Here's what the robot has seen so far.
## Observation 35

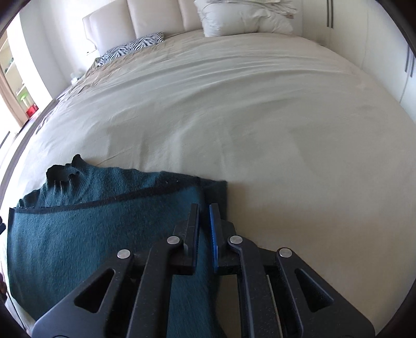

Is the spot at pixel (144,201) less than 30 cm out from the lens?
yes
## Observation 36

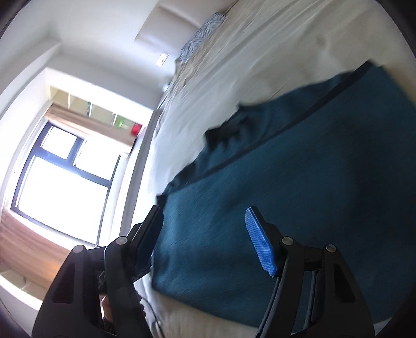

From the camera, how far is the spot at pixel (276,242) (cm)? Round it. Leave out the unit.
7
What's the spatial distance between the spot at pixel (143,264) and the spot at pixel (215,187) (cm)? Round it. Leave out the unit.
18
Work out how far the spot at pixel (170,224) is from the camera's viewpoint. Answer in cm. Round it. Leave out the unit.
31
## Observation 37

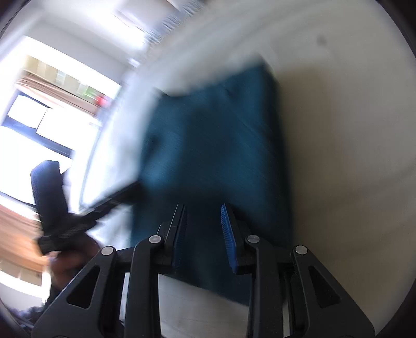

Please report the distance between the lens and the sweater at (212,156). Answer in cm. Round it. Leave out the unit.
16
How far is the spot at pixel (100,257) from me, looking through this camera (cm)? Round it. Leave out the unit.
6
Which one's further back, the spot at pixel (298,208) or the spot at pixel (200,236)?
spot at pixel (200,236)
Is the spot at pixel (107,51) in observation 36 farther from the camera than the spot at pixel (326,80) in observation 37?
yes
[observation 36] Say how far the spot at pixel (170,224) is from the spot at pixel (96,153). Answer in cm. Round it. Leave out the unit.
248
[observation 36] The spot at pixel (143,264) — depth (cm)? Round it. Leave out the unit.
7
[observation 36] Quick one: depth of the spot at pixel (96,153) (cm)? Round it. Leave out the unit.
212
